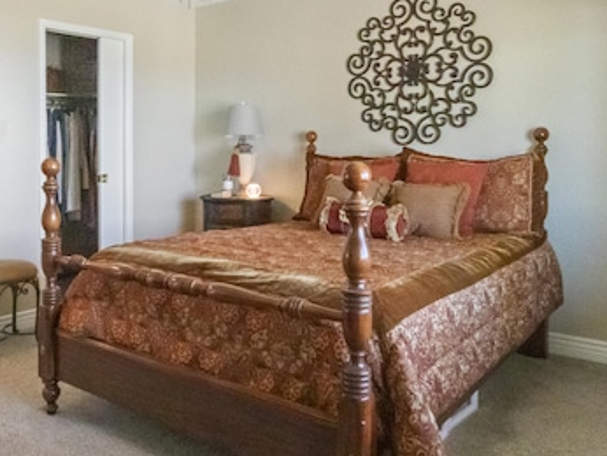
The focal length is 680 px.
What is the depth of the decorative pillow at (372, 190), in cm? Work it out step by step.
Edge pixels: (324, 186), (389, 190)
True size ≈ 37.4 cm
Apparent size = √((389 − 324)² + (190 − 186)²) = 65 px
Depth = focal length × true size / apparent size = 680 × 37.4 / 65 = 391.3 cm
